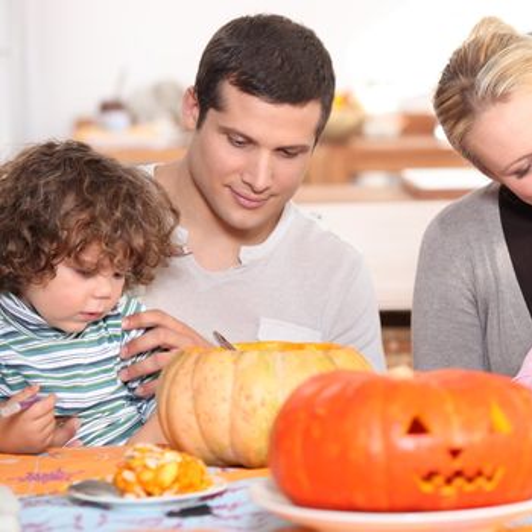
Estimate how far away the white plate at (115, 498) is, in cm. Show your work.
Edges: (67, 490), (222, 492)
Real size parallel to the image plane ≈ 15.1 cm
Size in pixels = √((222 - 67)² + (492 - 490)²) = 155 px
Focal length ≈ 1690 px
Distance from the camera = focal length × real size / size in pixels = 1690 × 15.1 / 155 = 164.6 cm
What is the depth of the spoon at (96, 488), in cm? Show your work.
Edges: (68, 487), (117, 489)
Real size parallel to the image plane ≈ 4.8 cm
Size in pixels = √((117 - 68)² + (489 - 487)²) = 49 px
Distance from the camera = focal length × real size / size in pixels = 1690 × 4.8 / 49 = 165.6 cm
